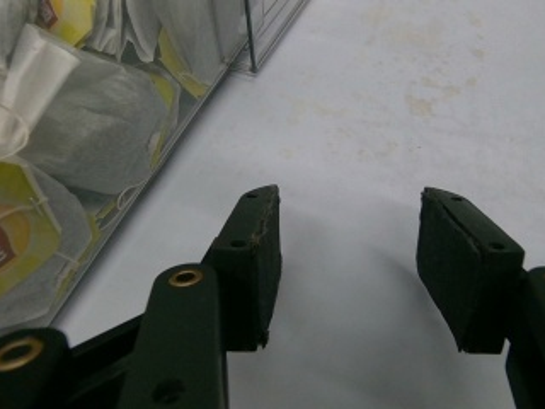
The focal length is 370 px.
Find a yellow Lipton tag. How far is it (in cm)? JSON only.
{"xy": [60, 19], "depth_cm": 9.1}
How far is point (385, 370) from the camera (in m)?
0.101
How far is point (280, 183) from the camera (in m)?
0.118
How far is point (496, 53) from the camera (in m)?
0.175
